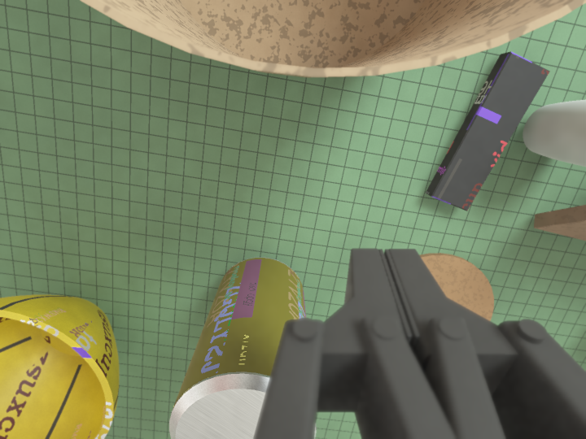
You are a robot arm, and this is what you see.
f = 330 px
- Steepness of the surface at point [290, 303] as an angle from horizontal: 90 degrees
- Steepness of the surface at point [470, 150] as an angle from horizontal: 0 degrees
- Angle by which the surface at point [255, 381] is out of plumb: 45 degrees
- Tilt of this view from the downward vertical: 19 degrees
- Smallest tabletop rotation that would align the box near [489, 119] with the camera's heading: 25 degrees
